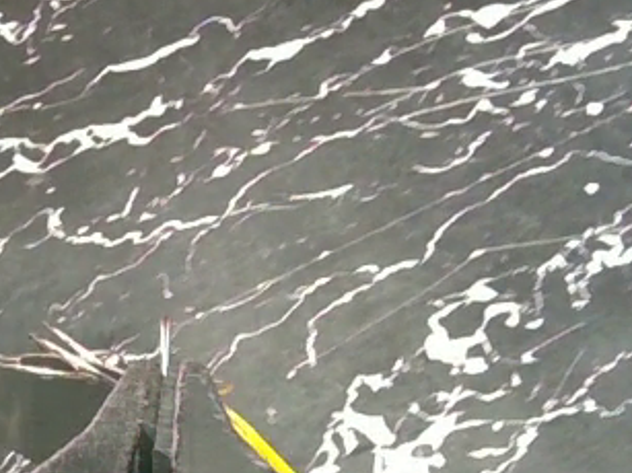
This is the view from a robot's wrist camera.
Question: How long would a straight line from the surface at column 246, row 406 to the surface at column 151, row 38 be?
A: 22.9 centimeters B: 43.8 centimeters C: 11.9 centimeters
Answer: A

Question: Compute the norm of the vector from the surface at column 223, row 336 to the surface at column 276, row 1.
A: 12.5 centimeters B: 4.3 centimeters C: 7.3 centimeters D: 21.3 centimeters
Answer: D

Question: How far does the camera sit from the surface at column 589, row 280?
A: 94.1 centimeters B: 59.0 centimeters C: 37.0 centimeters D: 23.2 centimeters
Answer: C

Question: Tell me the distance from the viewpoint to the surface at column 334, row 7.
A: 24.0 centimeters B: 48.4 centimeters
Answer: B

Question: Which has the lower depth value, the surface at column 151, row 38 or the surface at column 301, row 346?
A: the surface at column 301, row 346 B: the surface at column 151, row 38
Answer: A

